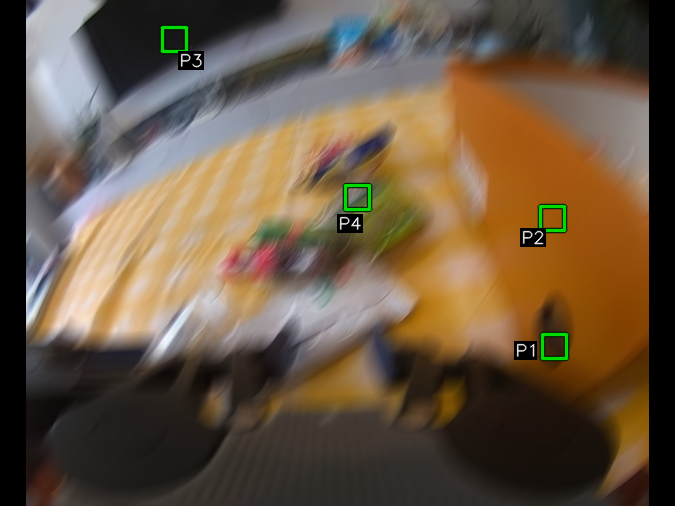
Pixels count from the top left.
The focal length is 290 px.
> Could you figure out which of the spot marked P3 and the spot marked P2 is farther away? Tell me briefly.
The spot marked P3, I'd say.
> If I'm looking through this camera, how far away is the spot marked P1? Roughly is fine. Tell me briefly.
94 millimeters from the camera.
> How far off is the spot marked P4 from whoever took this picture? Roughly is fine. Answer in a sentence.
The depth is 208 millimeters.
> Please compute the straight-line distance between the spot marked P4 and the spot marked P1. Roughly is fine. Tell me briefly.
About 161 millimeters apart.
